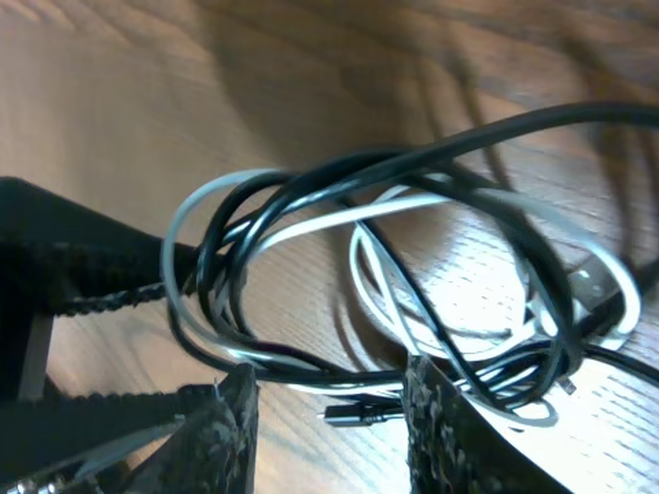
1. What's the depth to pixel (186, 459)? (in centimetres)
Maybe 6.4 centimetres.
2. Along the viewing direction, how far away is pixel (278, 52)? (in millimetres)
I'd say 196 millimetres.
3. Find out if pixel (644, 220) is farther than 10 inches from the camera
No
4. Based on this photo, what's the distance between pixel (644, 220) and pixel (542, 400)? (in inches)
My estimate is 2.6 inches.
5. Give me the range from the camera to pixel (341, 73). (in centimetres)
The depth is 17.8 centimetres.
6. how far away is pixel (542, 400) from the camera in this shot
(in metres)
Roughly 0.153 metres.
